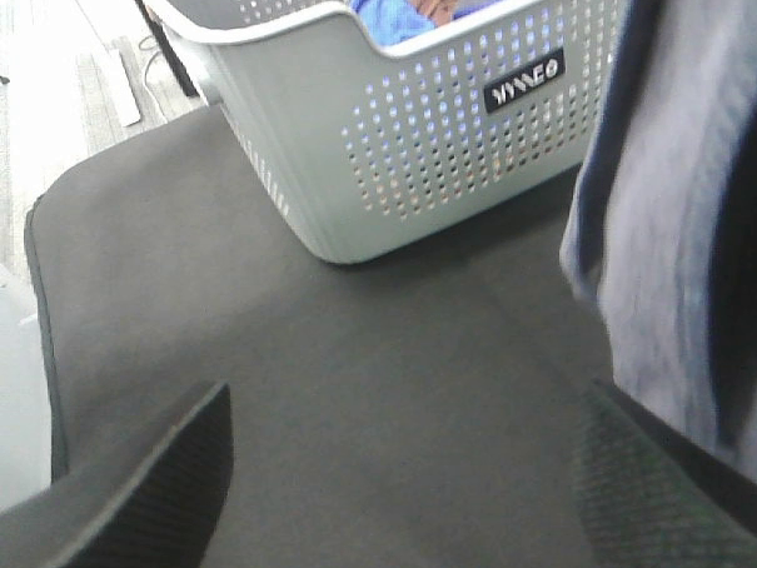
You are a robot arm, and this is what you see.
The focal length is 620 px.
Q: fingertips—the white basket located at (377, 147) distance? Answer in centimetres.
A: Approximately 27.7 cm
